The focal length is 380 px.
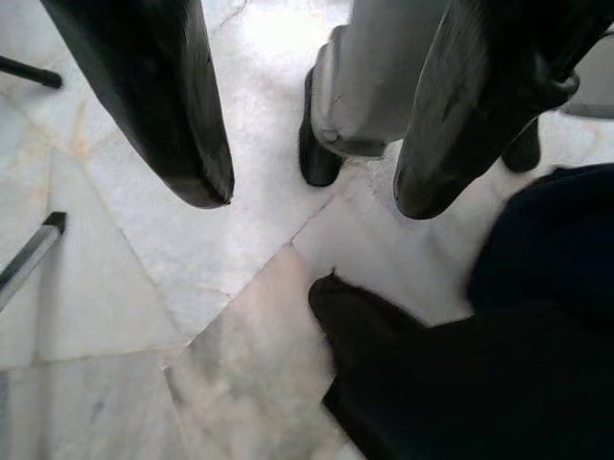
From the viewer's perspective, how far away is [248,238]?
626mm

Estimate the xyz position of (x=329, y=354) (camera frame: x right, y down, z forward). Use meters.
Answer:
(0.038, 0.196, 0.638)

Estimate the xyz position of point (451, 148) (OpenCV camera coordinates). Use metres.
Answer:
(0.027, -0.016, 0.071)

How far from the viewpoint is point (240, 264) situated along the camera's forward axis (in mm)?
625

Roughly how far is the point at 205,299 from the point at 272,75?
1.245 ft

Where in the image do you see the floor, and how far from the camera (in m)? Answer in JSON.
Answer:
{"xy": [116, 317], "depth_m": 0.611}

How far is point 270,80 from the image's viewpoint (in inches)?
24.51

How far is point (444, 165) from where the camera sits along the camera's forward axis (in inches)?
2.99

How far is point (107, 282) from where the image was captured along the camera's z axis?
610mm

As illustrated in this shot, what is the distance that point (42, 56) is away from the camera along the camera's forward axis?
1.962 ft

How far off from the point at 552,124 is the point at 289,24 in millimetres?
481

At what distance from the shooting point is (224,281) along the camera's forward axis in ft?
2.046

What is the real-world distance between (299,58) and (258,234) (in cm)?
29.5

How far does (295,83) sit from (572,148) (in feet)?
1.616

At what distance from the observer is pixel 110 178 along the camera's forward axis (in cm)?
60.8
